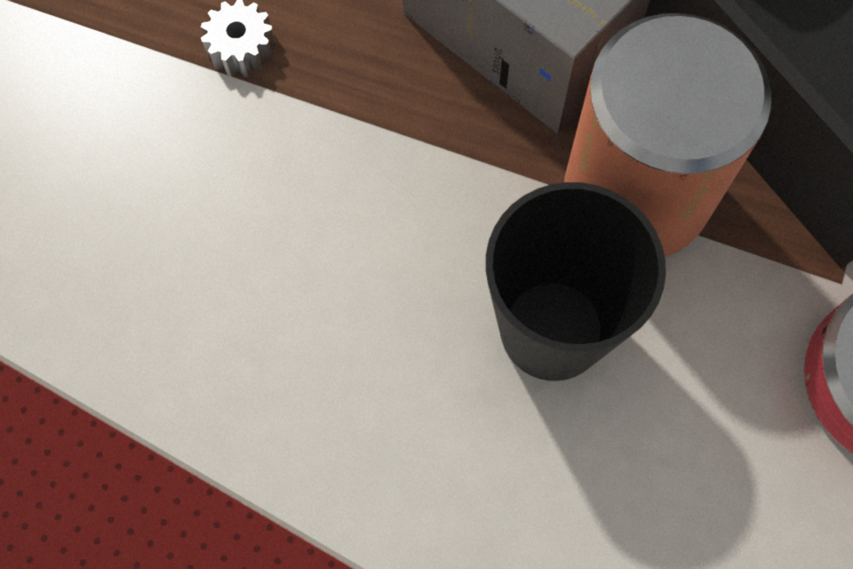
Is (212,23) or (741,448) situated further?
(212,23)

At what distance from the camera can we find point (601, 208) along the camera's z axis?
0.448m

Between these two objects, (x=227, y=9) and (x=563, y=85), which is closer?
(x=563, y=85)

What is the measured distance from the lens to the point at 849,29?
0.564m

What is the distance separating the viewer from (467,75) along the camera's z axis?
0.562 m

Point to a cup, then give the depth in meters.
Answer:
(571, 276), 0.510 meters

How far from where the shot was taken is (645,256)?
0.442m

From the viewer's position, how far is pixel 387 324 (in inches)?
20.41

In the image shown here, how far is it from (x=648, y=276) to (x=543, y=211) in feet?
0.170

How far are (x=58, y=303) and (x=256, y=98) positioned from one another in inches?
5.73

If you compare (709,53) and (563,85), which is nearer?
(709,53)

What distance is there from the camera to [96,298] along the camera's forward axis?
1.722 feet

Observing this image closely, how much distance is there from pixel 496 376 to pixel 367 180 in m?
0.121

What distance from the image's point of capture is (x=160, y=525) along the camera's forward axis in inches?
46.77

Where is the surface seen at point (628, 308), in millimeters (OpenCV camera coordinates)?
(88, 10, 465)

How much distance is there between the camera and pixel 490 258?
430mm

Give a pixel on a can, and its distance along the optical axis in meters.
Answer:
(671, 120), 0.429 meters

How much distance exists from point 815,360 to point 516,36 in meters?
0.204

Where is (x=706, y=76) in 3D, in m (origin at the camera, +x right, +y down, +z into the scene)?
(0.115, -0.085, 0.436)
